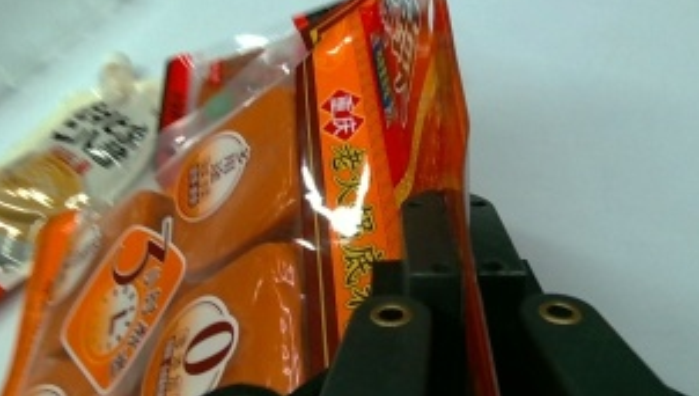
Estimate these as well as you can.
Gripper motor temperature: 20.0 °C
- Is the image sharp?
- No, it is somewhat soft and blurry, especially toward the left.
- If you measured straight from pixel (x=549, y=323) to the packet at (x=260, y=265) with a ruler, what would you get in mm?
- Approx. 148 millimetres.
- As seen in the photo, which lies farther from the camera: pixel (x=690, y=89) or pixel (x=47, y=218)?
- Pixel (x=47, y=218).
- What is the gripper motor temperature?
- The gripper motor temperature is 20.0 °C.
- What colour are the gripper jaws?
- Black
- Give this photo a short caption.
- Gripper holding a shiny food packet
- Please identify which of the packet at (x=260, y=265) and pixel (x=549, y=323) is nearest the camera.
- Pixel (x=549, y=323).
